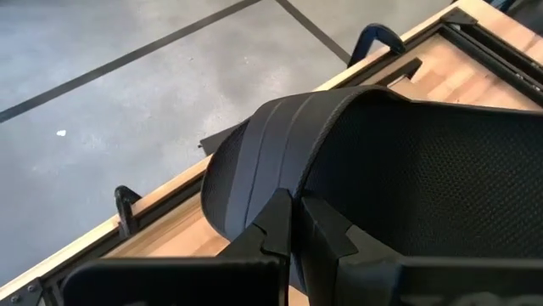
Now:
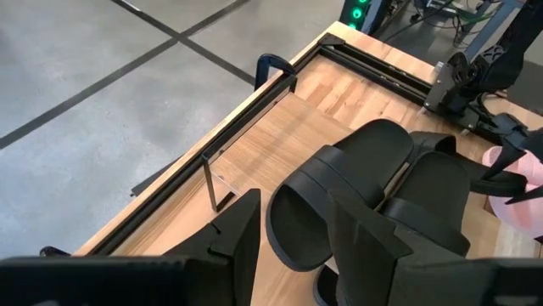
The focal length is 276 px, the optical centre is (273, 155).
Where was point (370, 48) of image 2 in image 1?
[509, 34]
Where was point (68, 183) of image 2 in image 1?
[146, 118]
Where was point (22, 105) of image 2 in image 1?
[121, 39]
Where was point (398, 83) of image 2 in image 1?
[538, 87]
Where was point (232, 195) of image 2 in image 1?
hidden
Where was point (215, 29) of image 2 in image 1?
out of view
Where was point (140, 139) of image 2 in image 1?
[215, 91]
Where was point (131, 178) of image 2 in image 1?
[201, 126]
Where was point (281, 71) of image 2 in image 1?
[387, 48]
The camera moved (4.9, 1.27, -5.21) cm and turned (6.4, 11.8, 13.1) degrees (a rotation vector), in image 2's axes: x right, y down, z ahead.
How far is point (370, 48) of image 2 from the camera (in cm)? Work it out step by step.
Match in image 1: (509, 34)
Lens distortion: small
Corrected for the turn = (509, 34) rotated by (-6.4, -11.8, -13.1) degrees = (394, 46)
Shift in x = 394 - 370 = 24 px
Pixels from centre = 394 - 273 = 121 px
Depth = (focal length · move right - pixels from centre · move ahead) / shift = (276 · 4.9 - 121 · (-5.21)) / 24 = (1352.4 - (-630.41)) / 24 = 1982.81 / 24 = 82.6 cm
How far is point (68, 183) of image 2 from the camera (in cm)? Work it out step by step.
Match in image 1: (146, 118)
Lens distortion: small
Corrected for the turn = (146, 118) rotated by (-6.4, -11.8, -13.1) degrees = (67, 187)
Shift in y = 187 - 183 = 4 px, too small to triangulate
Depth ≈ 141.0 cm
